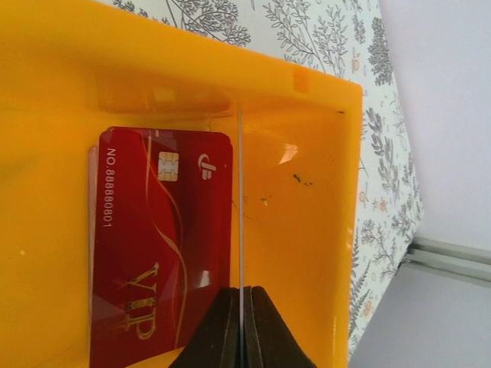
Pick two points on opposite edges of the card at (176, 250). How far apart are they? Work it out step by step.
Actual span ≈ 5.4 cm
Opposite edges: (94, 247), (229, 252)
Apparent span = sqrt((229 - 94)^2 + (252 - 247)^2) = 135 px
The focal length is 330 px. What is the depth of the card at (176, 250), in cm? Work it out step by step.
Depth = focal length * actual span / apparent span = 330 * 5.4 / 135 = 13.2 cm
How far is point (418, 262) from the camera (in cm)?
40.9
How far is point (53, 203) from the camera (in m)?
0.120
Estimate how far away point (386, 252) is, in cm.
32.1
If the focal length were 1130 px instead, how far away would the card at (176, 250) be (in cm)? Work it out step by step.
Depth = focal length * actual span / apparent span = 1130 * 5.4 / 135 = 45.2 cm
